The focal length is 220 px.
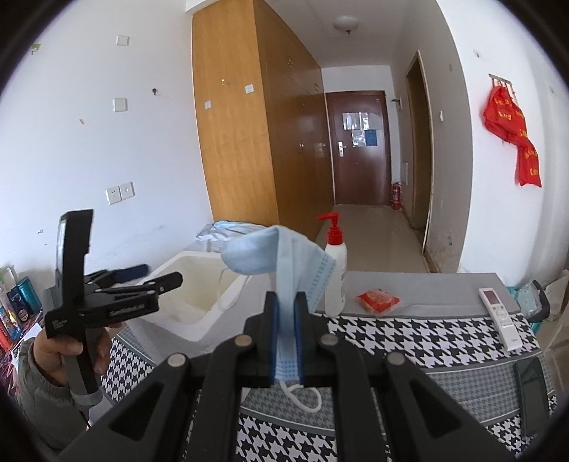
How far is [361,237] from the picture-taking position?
97.25 inches

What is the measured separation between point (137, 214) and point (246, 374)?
1318 mm

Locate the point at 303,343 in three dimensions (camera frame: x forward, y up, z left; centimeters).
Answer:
(8.0, -4.0, -0.7)

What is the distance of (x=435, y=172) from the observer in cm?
149.7

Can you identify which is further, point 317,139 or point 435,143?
point 317,139

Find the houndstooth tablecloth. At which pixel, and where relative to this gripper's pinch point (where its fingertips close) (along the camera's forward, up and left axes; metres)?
(408, 334), offset (0.190, -0.130, -0.221)

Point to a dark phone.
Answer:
(530,395)

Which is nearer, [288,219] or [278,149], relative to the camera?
[278,149]

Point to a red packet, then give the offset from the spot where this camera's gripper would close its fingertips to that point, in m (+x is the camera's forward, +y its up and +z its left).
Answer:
(378, 300), offset (0.260, -0.079, -0.183)

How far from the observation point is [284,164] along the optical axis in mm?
1572

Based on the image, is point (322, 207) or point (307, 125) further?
point (322, 207)

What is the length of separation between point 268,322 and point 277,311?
0.01 m

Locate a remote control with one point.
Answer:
(500, 316)

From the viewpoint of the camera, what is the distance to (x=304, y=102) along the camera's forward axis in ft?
6.56

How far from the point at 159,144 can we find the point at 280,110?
916mm

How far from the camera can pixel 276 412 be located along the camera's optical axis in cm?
23.4

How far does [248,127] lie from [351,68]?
2.93 meters

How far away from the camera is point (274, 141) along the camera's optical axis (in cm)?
139.2

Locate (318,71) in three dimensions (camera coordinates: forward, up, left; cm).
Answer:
(269.7, 274.3, -54.6)

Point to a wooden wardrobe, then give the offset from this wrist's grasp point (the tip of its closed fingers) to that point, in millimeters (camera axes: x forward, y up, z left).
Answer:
(248, 135), offset (1206, 758, 245)

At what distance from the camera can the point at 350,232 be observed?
8.695ft

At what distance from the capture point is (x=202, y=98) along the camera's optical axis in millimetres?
1307

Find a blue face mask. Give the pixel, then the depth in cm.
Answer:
[284, 256], 12.3 cm
